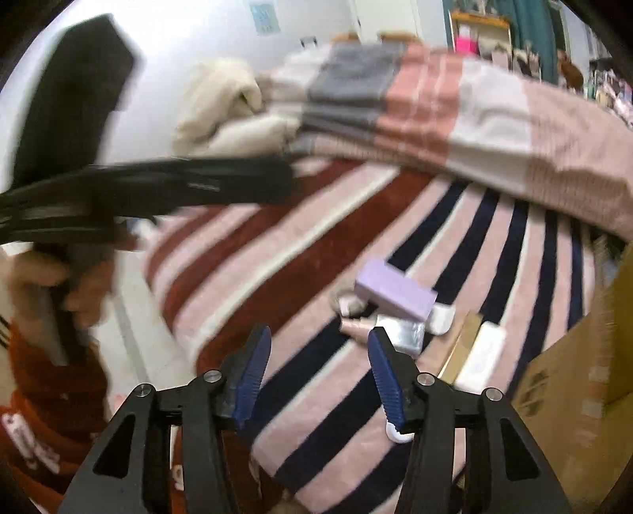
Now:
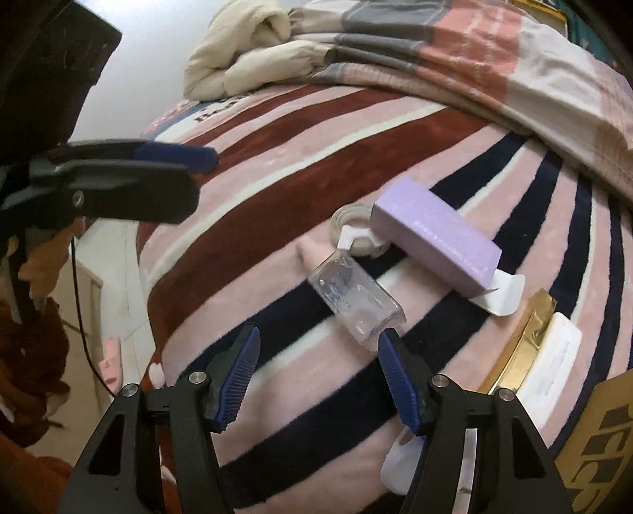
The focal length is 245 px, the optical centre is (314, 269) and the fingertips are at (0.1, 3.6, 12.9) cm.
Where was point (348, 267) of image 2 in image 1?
[347, 322]
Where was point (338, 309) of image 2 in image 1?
[344, 346]
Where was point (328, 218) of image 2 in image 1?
[327, 291]
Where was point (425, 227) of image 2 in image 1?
[386, 290]
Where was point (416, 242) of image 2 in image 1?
[382, 300]
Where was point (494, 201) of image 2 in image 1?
[437, 252]
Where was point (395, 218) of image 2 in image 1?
[368, 288]
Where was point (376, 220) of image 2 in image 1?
[358, 290]
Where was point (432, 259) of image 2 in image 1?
[392, 308]
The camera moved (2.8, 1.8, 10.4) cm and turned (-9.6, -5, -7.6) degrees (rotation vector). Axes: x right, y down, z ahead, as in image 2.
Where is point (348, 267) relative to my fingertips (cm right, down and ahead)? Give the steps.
In image 1: (347, 322)
Lens distortion: too large to triangulate
Depth ≈ 13.9 cm
Right of the camera = (x − centre x) × depth / focal length = (348 − 314) × 13.9 / 245 = 1.9 cm
Down from the camera = (y − centre y) × depth / focal length = (267 − 269) × 13.9 / 245 = -0.1 cm
Offset = (right, down, depth) − fingertips = (1.9, -0.1, 13.9) − (0.1, 3.6, 12.9) = (1.8, -3.7, 1.0) cm
Between the fingers? no
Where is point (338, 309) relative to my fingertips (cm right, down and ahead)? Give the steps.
In image 1: (344, 346)
Lens distortion: small
Without the rotation = (344, 346) rotated by (9.6, 5, 7.6) degrees = (357, 308)
Shift in x = 357 − 338 = 19 px
Pixels from centre = 357 − 314 = 43 px
Depth = (focal length × move right − pixels from centre × move ahead) / shift = (245 × 2.8 − 43 × 10.4) / 19 = (686 − 447.2) / 19 = 238.8 / 19 = 12.6 cm
Right of the camera = (x − centre x) × depth / focal length = (338 − 314) × 12.6 / 245 = 1.2 cm
Down from the camera = (y − centre y) × depth / focal length = (309 − 269) × 12.6 / 245 = 2.1 cm
Offset = (right, down, depth) − fingertips = (1.2, 2.1, 12.6) − (0.1, 3.6, 12.9) = (1.1, -1.5, -0.3) cm
Between the fingers? maybe
